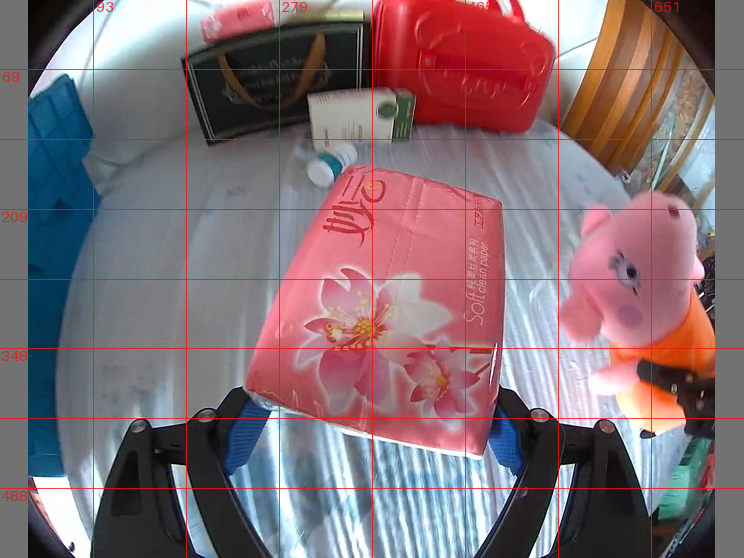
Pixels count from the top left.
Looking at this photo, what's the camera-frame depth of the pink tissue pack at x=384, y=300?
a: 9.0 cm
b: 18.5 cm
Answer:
a
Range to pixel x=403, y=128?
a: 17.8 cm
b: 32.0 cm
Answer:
b
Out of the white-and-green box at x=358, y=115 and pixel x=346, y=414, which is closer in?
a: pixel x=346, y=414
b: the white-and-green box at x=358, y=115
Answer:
a
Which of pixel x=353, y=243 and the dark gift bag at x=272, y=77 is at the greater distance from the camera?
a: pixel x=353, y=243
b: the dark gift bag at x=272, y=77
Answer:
b
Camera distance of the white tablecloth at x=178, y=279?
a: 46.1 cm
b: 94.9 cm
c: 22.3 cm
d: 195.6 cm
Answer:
c
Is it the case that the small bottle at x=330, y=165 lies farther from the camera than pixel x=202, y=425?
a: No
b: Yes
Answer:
b
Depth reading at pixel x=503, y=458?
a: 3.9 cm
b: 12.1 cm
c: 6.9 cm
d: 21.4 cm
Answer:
c
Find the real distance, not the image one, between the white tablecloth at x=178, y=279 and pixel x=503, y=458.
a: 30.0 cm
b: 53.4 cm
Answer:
a
